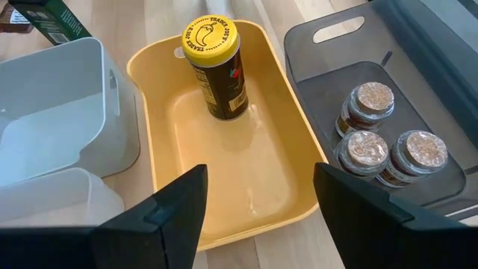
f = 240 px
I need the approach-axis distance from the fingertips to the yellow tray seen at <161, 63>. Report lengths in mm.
The gripper's remaining advance to be level with the yellow tray seen at <161, 63> is 182 mm.
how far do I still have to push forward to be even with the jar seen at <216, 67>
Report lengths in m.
Depth-wise, along the approach, the jar seen at <216, 67> lies in front of the fingers by 0.119 m.
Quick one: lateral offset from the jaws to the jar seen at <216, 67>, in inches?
Seen from the wrist camera, the jar seen at <216, 67> is offset from the fingertips by 1.2 in to the left.
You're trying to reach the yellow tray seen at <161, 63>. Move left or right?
To line up with the yellow tray seen at <161, 63>, the gripper must shift left.
